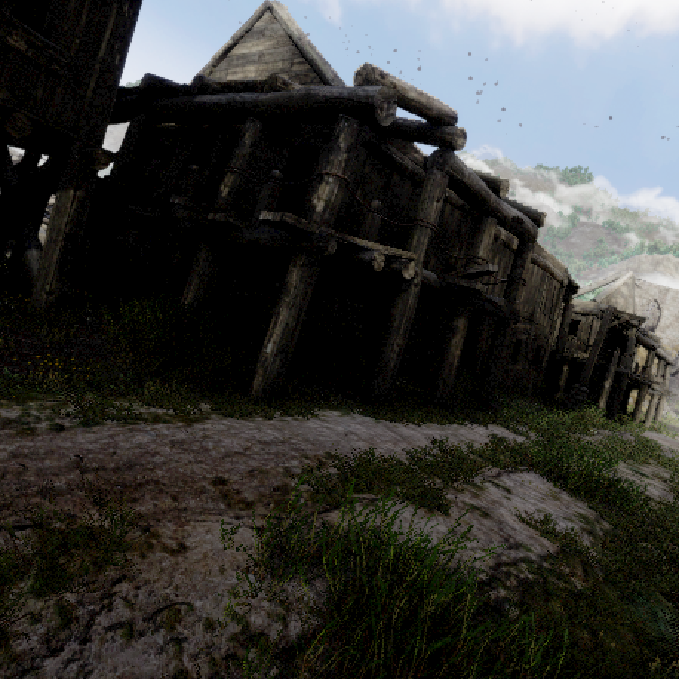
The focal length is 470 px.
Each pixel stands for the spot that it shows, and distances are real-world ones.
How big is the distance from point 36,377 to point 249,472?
273cm

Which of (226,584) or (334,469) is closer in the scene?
(226,584)

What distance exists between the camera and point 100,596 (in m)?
2.62

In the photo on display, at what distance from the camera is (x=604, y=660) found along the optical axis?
9.81 ft

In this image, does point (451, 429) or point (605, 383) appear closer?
point (451, 429)

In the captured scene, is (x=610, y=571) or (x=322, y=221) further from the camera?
(x=322, y=221)

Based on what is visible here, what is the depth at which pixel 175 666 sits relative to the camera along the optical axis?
2.33 m

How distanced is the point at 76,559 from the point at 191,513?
2.61 feet

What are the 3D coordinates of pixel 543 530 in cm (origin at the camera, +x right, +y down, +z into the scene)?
(212, 196, 481)

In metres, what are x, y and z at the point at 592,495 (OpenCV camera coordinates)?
(3.64, 2.23, 6.57)

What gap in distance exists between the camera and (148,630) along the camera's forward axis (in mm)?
2485

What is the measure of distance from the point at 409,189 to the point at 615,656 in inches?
392

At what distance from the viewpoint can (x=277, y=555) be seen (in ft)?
10.6

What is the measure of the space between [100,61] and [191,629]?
772cm

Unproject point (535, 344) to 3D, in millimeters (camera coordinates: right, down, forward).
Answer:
(8385, 195, 19439)

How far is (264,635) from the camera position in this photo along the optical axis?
8.54 feet

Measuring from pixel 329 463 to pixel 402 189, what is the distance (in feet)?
26.6

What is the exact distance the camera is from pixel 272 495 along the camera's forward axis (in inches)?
158

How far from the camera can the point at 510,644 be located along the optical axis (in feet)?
9.36

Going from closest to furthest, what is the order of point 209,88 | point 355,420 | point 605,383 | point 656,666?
point 656,666, point 355,420, point 209,88, point 605,383

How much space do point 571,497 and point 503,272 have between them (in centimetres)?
1085

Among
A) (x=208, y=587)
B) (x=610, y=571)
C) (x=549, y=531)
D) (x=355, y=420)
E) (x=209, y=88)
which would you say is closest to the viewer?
(x=208, y=587)

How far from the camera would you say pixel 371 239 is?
7.60 meters
